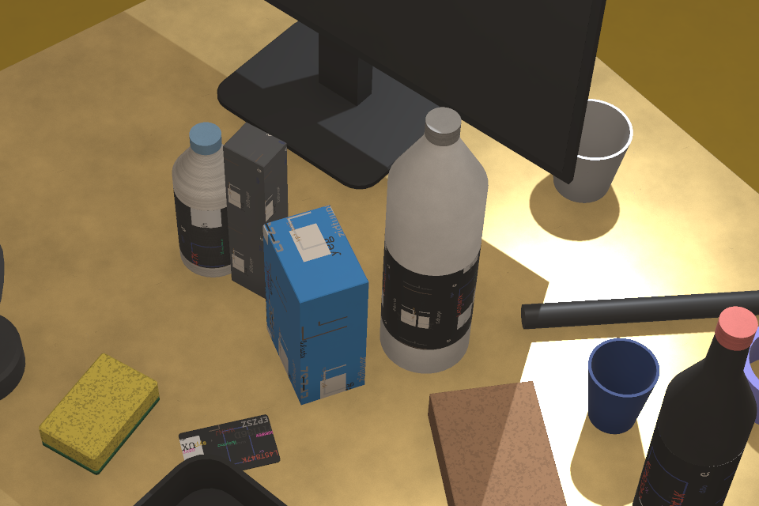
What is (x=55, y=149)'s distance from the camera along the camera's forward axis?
177.4 cm

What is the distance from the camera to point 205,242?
1630 mm

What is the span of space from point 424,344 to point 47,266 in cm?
39.7

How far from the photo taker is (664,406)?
1376 mm

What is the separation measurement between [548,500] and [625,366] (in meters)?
0.163

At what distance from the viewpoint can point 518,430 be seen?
60.16 inches

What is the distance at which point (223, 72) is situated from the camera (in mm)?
1852

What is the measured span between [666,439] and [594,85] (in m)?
0.582

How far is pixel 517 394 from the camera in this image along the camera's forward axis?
1.553 metres

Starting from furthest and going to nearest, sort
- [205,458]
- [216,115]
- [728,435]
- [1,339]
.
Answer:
[216,115], [1,339], [205,458], [728,435]

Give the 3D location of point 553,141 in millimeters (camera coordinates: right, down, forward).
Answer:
(168, -107, 1609)

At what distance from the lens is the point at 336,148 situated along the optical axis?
1774 mm

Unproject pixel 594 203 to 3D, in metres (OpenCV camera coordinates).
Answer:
(0.226, -0.052, 1.750)

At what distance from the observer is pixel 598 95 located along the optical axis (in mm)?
1847

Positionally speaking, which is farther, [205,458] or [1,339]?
[1,339]

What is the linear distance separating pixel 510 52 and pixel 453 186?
21.0 centimetres

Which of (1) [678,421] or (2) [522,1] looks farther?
(2) [522,1]
